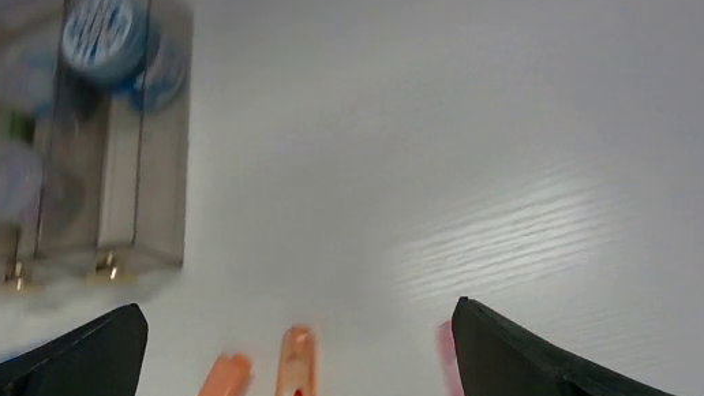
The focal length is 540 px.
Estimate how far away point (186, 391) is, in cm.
37.3
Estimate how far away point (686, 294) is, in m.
0.29
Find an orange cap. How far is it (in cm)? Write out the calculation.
Position in the image: (221, 392)
Opposite edges: (207, 378), (241, 395)
Size in the image = √((241 − 207)² + (395 − 378)²) = 38 px
Physical size ≈ 2.5 cm
Depth = focal length × physical size / size in the image = 540 × 2.5 / 38 = 35.5 cm
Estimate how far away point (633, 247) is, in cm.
30.9
